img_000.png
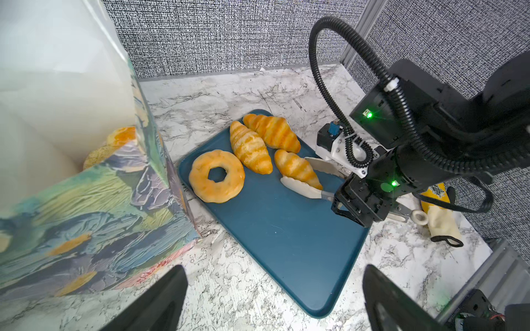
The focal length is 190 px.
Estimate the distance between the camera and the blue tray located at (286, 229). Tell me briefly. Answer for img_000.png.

Estimated at 36.4 cm.

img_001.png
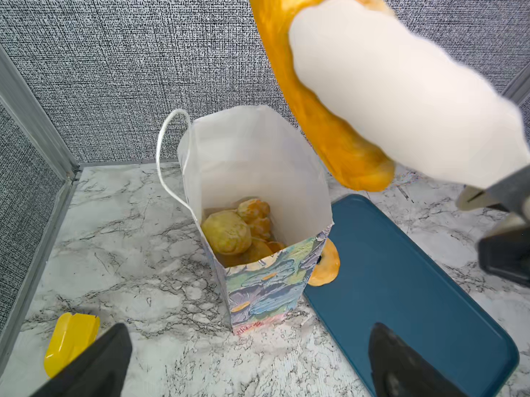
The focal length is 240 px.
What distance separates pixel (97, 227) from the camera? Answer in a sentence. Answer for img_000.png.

It's 12.5 cm away.

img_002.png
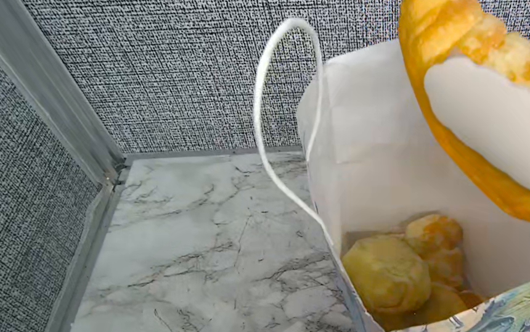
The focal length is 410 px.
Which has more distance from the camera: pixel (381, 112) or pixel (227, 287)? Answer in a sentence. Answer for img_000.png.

That's pixel (227, 287).

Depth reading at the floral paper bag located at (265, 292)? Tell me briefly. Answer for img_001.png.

Roughly 29.5 cm.

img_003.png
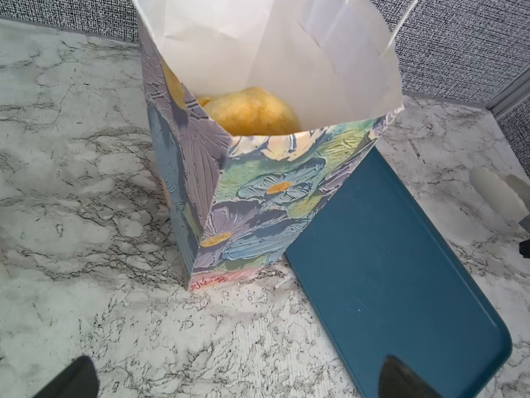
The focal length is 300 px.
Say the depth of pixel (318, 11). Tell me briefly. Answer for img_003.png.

Roughly 26.6 cm.

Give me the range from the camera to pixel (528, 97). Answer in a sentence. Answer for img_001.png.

It's roughly 68.7 cm from the lens.

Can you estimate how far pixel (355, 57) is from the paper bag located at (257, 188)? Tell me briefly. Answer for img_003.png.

approx 13.6 cm

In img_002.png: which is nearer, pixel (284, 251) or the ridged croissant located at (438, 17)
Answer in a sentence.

The ridged croissant located at (438, 17) is in front.

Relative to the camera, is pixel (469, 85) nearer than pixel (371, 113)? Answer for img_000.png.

nope

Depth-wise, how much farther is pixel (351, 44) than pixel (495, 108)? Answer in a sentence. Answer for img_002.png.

Depth difference is 43.3 cm.

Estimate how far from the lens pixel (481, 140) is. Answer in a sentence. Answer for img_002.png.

Its depth is about 16.5 cm.

